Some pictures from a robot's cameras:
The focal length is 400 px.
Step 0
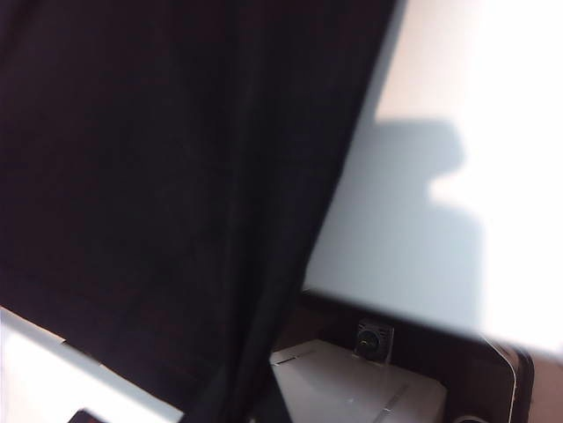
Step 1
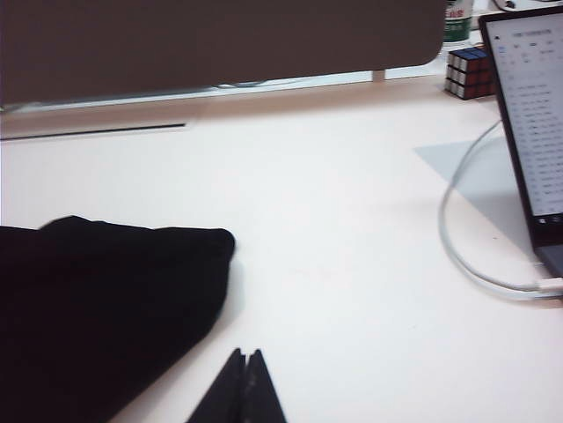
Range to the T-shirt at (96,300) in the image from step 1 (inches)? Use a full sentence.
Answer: Measured from the camera, the T-shirt at (96,300) in the image from step 1 is 12.4 inches away.
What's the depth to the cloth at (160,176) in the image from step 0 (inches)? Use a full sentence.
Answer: Judging by eye, the cloth at (160,176) in the image from step 0 is 10.3 inches from the camera.
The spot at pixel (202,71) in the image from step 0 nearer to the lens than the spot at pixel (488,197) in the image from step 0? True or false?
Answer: false
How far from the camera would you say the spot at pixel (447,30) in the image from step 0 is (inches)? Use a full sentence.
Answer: The distance between the lens and the spot at pixel (447,30) in the image from step 0 is 6.9 inches.
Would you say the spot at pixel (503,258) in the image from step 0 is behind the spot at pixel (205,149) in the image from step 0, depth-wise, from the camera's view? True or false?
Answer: false
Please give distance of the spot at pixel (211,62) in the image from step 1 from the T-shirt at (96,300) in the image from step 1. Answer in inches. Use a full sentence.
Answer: The distance of the spot at pixel (211,62) in the image from step 1 from the T-shirt at (96,300) in the image from step 1 is about 20.1 inches.
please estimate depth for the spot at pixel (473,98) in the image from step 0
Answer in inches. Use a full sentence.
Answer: Judging by eye, the spot at pixel (473,98) in the image from step 0 is 6.7 inches from the camera.
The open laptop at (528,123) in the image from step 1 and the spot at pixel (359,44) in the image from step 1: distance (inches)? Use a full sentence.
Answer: The Euclidean distance from the open laptop at (528,123) in the image from step 1 to the spot at pixel (359,44) in the image from step 1 measures 16.4 inches.
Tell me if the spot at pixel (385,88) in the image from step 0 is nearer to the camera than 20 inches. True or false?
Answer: true
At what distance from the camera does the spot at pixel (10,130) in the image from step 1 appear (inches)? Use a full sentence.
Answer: The range from the camera to the spot at pixel (10,130) in the image from step 1 is 29.0 inches.
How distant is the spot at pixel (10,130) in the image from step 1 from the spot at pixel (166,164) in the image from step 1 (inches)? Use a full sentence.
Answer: A straight line from the spot at pixel (166,164) in the image from step 1 to the spot at pixel (10,130) in the image from step 1 would be 15.7 inches long.
